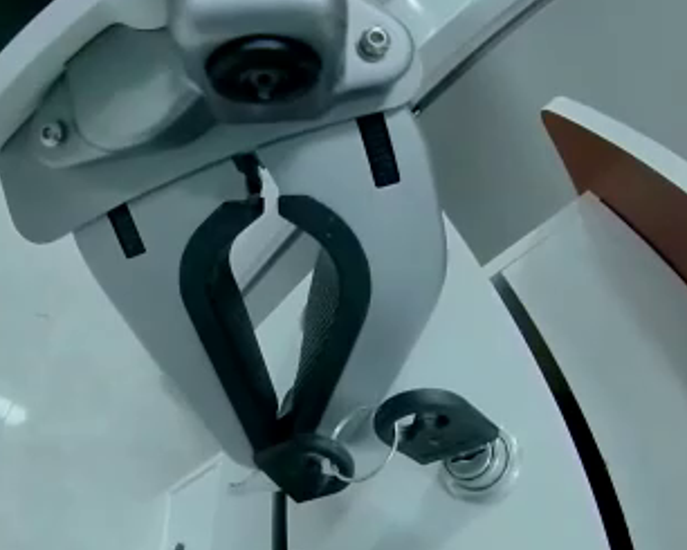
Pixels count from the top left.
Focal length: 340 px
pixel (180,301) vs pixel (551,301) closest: Pixel (180,301).
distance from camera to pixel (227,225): 10.5 centimetres.
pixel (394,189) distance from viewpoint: 10.8 centimetres.
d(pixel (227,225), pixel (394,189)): 5.1 centimetres.
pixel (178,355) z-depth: 10.4 centimetres.
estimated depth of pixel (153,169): 9.5 centimetres.
